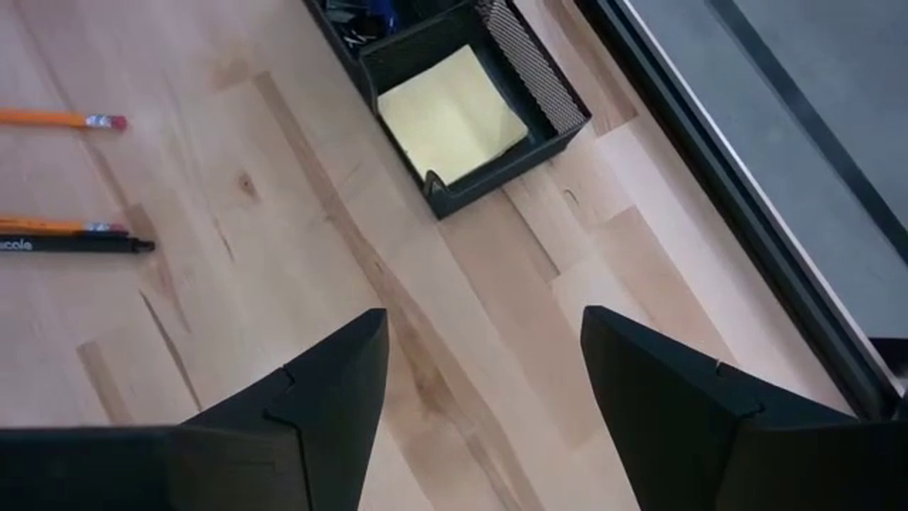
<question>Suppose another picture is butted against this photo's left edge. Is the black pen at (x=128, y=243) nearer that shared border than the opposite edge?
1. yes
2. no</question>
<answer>1</answer>
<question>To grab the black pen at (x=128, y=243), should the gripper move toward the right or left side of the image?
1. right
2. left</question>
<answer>2</answer>
